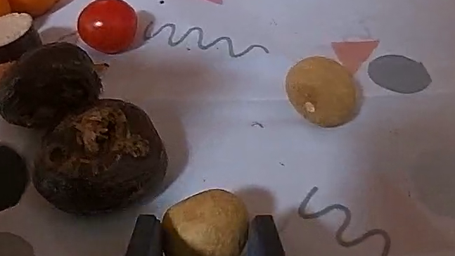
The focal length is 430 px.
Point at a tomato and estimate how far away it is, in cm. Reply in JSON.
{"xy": [109, 22], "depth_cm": 20.8}
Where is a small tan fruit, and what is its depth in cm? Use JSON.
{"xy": [207, 225], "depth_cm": 11.8}
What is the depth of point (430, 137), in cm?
15.7
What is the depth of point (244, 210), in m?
0.12
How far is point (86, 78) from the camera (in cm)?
16.4
